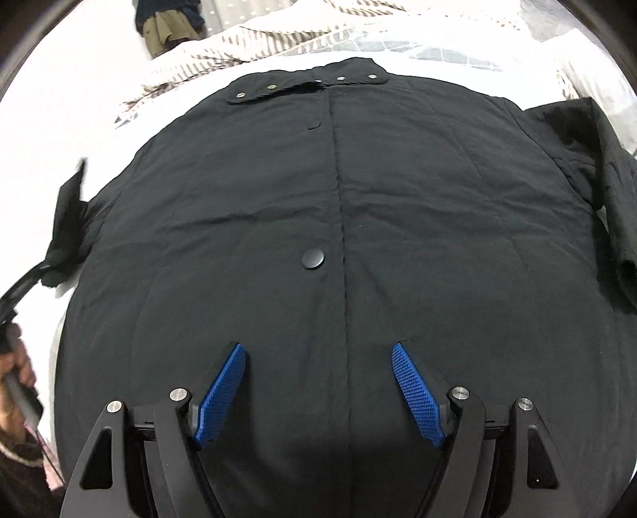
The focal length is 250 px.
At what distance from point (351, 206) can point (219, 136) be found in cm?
20.8

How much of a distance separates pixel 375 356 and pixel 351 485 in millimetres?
69

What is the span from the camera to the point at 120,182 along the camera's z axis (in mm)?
259

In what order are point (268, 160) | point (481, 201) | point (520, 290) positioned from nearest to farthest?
point (520, 290)
point (481, 201)
point (268, 160)

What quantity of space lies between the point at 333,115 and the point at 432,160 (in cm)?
12.8

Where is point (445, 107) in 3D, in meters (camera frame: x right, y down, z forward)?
(0.161, -0.222, 0.228)

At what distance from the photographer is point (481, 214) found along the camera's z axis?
0.148 metres

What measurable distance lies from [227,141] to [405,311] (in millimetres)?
260

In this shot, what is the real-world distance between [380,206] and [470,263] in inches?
2.83

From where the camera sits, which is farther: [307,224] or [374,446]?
[307,224]

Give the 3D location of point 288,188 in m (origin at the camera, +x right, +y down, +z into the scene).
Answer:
(-0.024, -0.071, 0.181)

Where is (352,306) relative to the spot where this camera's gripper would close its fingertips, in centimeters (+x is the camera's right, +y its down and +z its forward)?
(1.7, -2.2, 0.3)

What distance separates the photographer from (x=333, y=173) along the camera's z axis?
0.602ft

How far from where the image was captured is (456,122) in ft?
0.685

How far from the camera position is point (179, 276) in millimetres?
161

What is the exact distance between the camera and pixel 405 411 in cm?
10.2

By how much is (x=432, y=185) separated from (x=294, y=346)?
0.153m

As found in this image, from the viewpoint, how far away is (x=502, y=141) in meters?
0.187

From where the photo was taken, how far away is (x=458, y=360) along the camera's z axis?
109 mm

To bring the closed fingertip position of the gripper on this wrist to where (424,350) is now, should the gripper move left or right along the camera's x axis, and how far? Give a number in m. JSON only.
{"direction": "right", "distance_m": 0.053}

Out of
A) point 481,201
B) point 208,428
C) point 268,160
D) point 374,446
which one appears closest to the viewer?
point 208,428

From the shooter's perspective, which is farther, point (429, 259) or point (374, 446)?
point (429, 259)

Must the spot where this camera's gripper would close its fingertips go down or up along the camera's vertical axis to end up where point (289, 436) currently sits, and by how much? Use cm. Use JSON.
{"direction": "down", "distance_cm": 4.0}

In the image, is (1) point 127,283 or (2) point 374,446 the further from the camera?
(1) point 127,283

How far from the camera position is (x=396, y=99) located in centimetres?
24.4

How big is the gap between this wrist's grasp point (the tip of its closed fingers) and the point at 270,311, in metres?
0.035

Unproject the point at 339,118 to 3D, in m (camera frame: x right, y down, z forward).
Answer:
(0.022, -0.177, 0.229)
